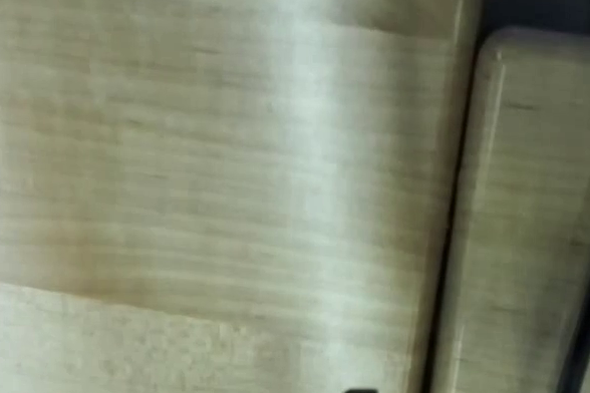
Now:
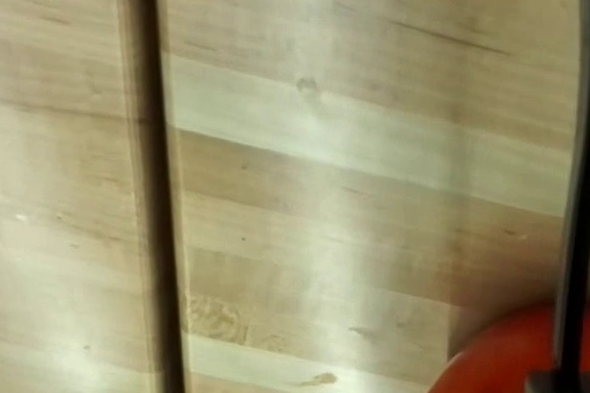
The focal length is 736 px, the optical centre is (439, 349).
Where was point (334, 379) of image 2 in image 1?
out of view
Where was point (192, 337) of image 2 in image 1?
out of view
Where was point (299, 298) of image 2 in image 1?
out of view
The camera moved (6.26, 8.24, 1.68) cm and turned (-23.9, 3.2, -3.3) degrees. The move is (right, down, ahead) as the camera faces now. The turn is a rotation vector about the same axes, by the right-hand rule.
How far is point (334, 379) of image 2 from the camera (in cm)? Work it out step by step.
Match in image 1: out of view, so can't triangulate
Estimated depth ≈ 34.4 cm
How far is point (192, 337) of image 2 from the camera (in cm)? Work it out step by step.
Match in image 1: out of view, so can't triangulate
Estimated depth ≈ 33.3 cm
